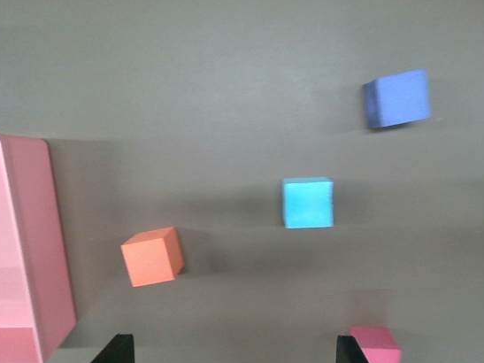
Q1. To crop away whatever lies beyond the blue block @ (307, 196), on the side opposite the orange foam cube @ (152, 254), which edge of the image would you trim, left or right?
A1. right

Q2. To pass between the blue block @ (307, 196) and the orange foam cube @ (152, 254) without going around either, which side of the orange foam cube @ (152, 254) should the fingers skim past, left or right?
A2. right

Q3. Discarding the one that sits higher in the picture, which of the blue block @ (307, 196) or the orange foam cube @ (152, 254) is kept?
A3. the orange foam cube

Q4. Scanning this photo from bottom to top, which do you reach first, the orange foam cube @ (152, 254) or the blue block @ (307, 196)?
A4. the orange foam cube

